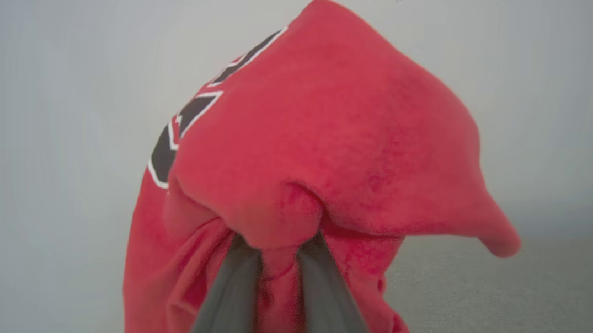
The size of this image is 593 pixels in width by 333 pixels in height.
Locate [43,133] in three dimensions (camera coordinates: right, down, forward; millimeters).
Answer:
(-436, -56, 432)

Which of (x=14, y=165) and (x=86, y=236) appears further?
(x=86, y=236)

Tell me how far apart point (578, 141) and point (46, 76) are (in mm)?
862

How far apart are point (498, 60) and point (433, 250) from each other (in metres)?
0.29

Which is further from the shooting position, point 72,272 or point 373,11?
point 72,272

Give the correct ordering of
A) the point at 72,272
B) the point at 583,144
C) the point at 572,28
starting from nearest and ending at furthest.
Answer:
the point at 572,28 → the point at 583,144 → the point at 72,272

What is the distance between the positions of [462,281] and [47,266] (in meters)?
0.68

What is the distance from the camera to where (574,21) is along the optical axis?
312 mm

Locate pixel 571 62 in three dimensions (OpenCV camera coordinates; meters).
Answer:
(0.345, -0.130, 0.338)

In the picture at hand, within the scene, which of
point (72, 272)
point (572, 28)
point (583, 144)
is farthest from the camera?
point (72, 272)

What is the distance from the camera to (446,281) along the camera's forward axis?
0.41 meters

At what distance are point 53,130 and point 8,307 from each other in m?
0.30

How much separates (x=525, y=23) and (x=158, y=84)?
542 millimetres

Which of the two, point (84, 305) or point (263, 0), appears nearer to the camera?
point (263, 0)

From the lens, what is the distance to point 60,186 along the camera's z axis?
17.89 inches

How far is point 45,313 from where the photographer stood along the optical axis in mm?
444

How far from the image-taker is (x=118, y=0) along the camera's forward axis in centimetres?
39.6

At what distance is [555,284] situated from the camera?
0.39 meters

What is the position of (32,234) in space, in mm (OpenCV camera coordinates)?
(-443, 115, 420)

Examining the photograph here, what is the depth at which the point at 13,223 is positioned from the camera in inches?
15.79

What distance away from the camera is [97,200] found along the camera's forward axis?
0.52 meters

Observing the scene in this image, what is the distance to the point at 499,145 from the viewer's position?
425 mm

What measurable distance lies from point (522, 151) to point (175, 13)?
571mm
